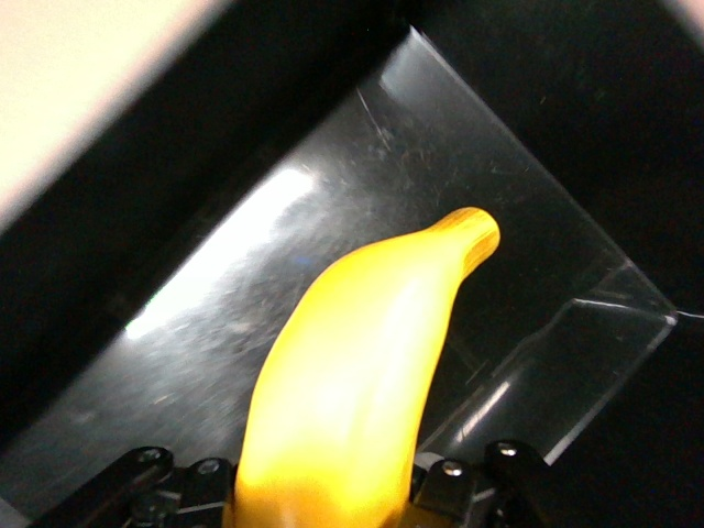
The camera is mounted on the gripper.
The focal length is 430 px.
Operator: What is the distance between the camera and the curved yellow banana at pixel (352, 384)?
Robot: 10.4 cm.
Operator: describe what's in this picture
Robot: A shiny yellow banana, probably a toy, sits between black gripper fingers in front of a clear, scratched plastic sheet or tray on a dark background.
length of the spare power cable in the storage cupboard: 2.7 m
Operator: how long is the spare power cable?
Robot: 2.7 m
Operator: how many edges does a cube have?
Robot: 12 edges
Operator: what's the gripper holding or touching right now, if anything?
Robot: It looks to be holding a yellow banana between its black fingers.
